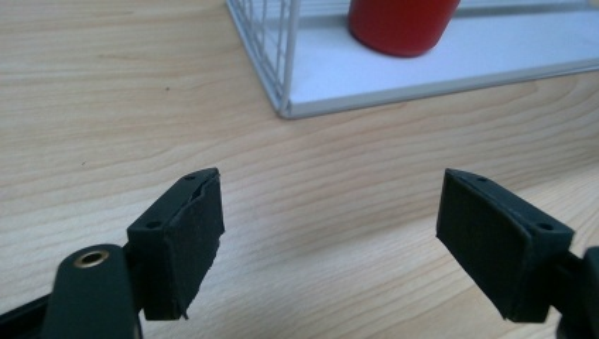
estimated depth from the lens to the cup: 7.9 inches
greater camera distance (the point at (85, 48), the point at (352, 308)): the point at (85, 48)
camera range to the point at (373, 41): 8.5 inches
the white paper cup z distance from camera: not in the image
